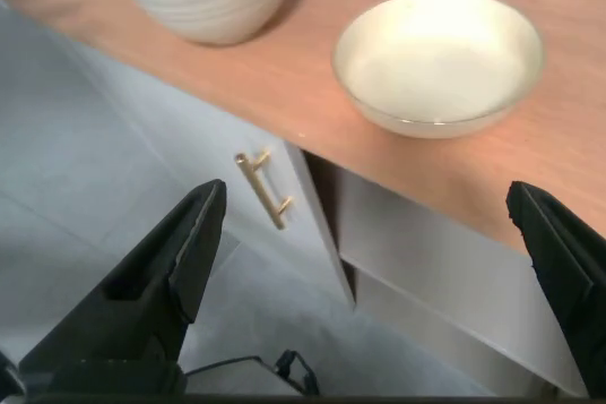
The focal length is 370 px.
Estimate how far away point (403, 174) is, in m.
0.221
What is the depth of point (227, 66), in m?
0.291
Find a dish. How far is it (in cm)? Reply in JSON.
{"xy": [436, 62], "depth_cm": 27.3}
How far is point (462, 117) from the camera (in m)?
0.241
